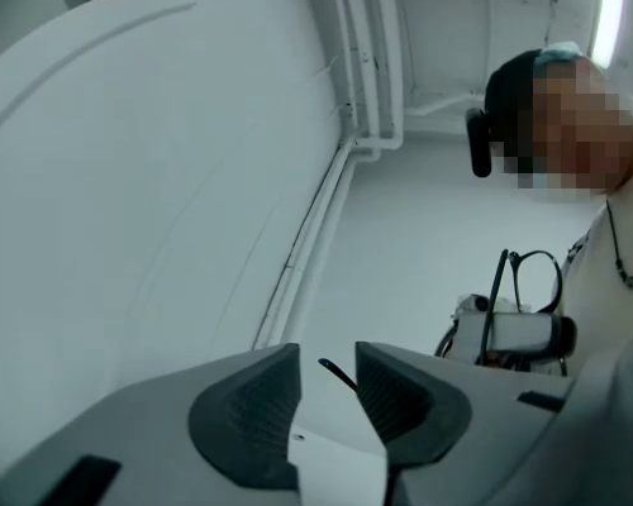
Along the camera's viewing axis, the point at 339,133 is 1403 millimeters out.
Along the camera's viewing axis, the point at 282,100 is 750 millimeters out.
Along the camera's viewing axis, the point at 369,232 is 1300 millimeters out.
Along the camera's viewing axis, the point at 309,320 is 1097 millimeters out.
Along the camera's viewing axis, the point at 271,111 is 707 millimeters out.
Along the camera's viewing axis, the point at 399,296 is 1028 millimeters out.
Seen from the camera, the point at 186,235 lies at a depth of 492 millimeters.
